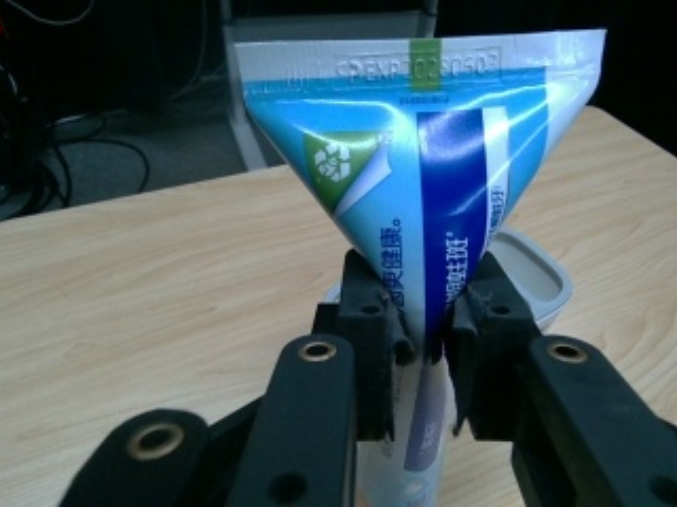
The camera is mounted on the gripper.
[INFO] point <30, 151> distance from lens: 1.45 m
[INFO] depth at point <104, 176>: 1.53 m
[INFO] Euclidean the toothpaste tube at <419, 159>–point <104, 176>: 1.65 m
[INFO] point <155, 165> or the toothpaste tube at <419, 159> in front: the toothpaste tube at <419, 159>
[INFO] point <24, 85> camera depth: 1.55 m
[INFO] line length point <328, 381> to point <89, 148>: 1.81 m
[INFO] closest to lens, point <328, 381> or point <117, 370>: point <328, 381>
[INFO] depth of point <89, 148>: 1.62 m
